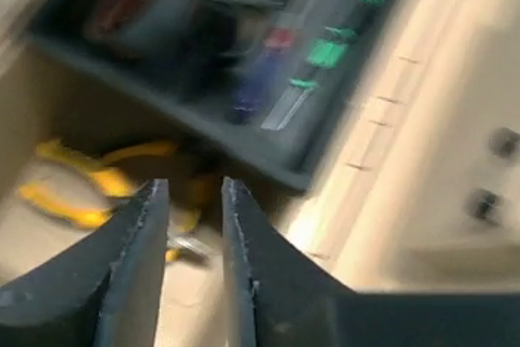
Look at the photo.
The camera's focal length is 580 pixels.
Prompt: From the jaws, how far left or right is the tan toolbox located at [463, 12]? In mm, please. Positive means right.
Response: 161

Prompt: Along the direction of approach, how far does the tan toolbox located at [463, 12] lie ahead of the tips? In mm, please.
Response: 209

